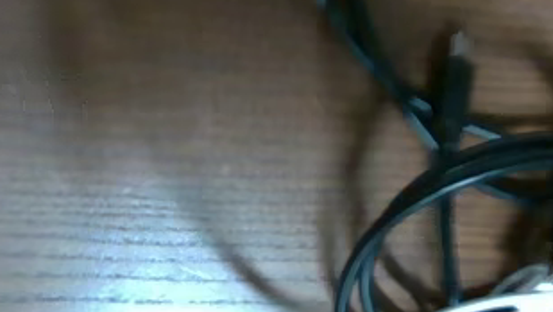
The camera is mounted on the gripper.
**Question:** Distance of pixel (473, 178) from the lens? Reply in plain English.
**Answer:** Looking through the camera, pixel (473, 178) is about 6.6 inches away.

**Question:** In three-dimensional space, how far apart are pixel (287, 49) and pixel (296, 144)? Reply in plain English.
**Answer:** Pixel (296, 144) lies at a distance from pixel (287, 49) of about 1.1 inches.

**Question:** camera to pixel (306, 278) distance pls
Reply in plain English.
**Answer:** The camera's distance to pixel (306, 278) comes out to 7.0 inches.

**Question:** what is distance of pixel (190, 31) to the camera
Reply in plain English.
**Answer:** Pixel (190, 31) lies at roughly 6.3 inches from the camera.

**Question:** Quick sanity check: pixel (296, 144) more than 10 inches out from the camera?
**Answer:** No.

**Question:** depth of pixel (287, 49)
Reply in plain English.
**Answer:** Pixel (287, 49) appears at a camera distance of 6.6 inches.

